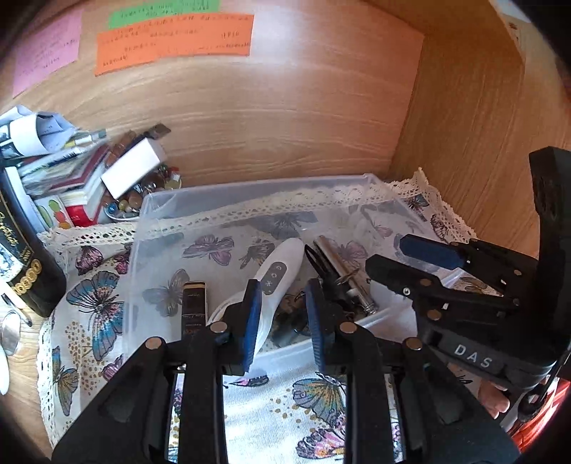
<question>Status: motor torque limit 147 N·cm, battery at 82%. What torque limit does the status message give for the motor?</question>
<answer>147 N·cm</answer>
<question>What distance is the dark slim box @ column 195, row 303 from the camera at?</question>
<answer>~167mm</answer>
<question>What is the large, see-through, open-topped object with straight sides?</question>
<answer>It is a clear plastic bin.</answer>
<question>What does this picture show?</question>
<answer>A black gripper reaches towards a clear bin of assorted items on a patterned cloth, with wood panelling behind it.</answer>
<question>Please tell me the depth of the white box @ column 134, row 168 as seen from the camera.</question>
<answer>~189mm</answer>
